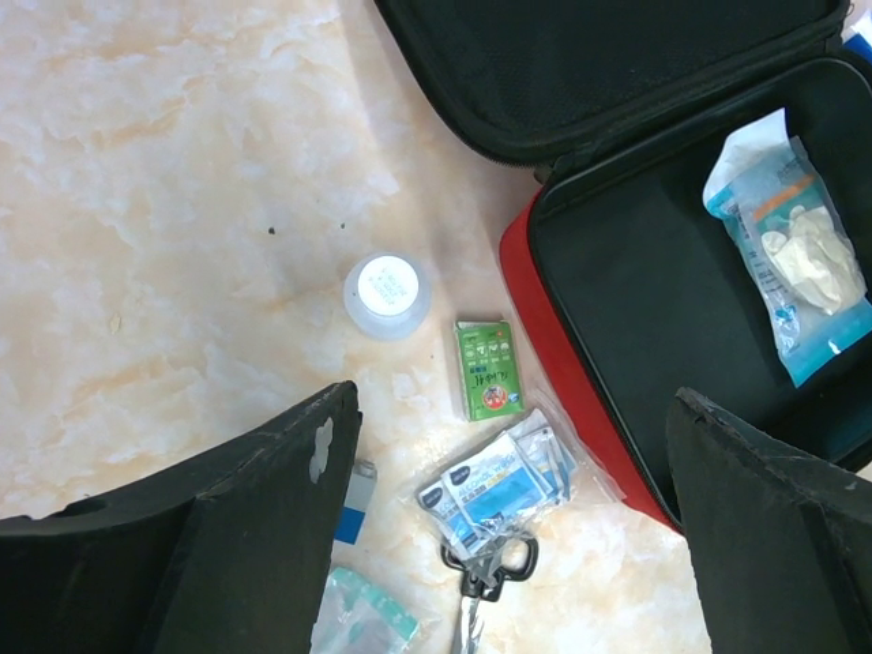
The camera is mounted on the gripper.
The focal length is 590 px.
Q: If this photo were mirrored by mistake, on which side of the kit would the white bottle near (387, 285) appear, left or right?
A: right
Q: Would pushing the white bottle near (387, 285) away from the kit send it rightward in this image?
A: no
